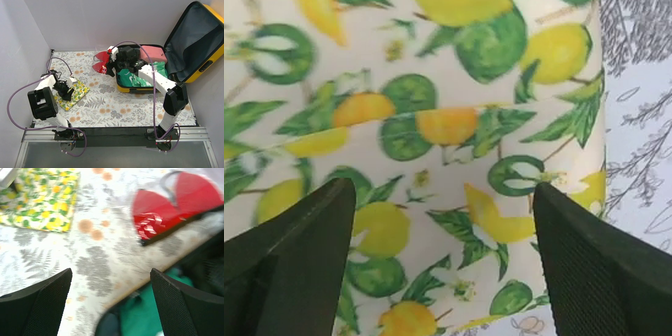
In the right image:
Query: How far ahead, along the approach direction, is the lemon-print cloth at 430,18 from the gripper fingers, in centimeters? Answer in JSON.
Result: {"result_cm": 2.9}
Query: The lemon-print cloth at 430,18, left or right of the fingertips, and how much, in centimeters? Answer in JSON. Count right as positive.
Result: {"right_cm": -0.3}
